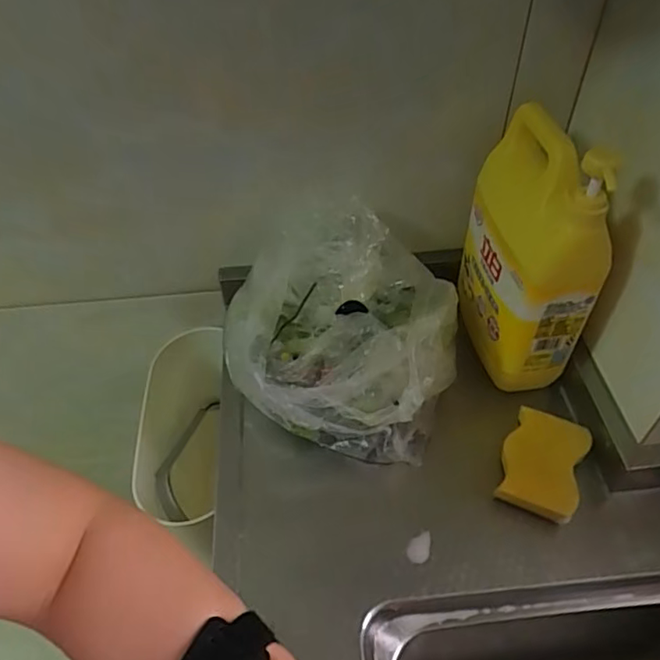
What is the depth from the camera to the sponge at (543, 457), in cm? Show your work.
Edges: (559, 417), (528, 511)
Real span parallel to the image plane ~ 9.7 cm
Span in pixels = sqrt((559 - 528)**2 + (511 - 417)**2) = 99 px
Focal length ~ 560 px
Depth = focal length * real span / span in pixels = 560 * 9.7 / 99 = 54.9 cm
